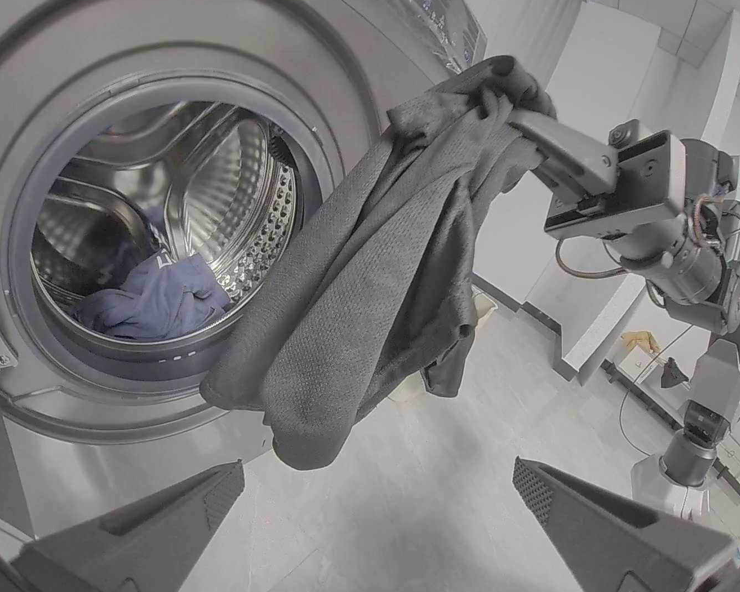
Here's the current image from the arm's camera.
Please tell me the depth of the black garment at (x=374, y=271) as seen from the camera.
(A) 6.2 centimeters
(B) 12.5 centimeters
-> B
In this picture, how far from the camera is the drum at (x=174, y=194)?
(A) 20.1 centimeters
(B) 41.5 centimeters
-> B
Please give distance of the black garment at (x=374, y=271) from the drum at (x=174, y=194).
(A) 46.6 centimeters
(B) 80.3 centimeters
(C) 27.1 centimeters
-> A
how far is it point (x=613, y=383) to point (x=174, y=224)
(A) 206.5 centimeters
(B) 646.2 centimeters
(C) 441.8 centimeters
(D) 302.0 centimeters
-> D
Point (x=285, y=367) is how far from the camera?
(A) 6.1 centimeters
(B) 2.9 centimeters
(C) 13.2 centimeters
(D) 1.3 centimeters
-> C
Find the depth of point (x=174, y=224).
(A) 43.9 centimeters
(B) 83.2 centimeters
(C) 157.6 centimeters
-> A
